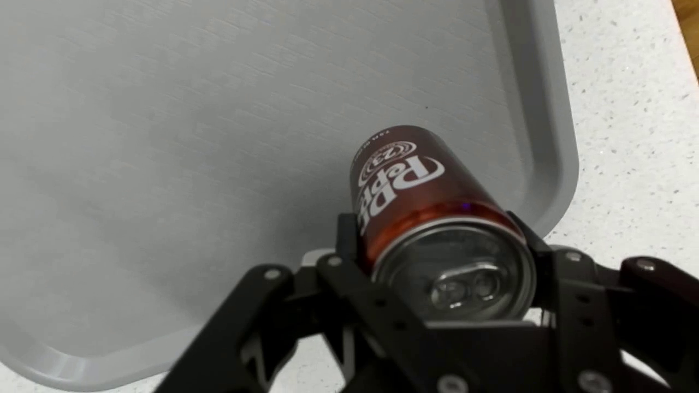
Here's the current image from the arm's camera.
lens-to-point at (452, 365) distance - 2.9in.
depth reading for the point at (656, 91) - 9.1in.
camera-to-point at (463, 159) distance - 9.6in.
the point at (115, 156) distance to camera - 9.3in.
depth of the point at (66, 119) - 8.9in.
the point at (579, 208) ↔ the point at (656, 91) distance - 3.2in.
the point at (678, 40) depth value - 8.7in.
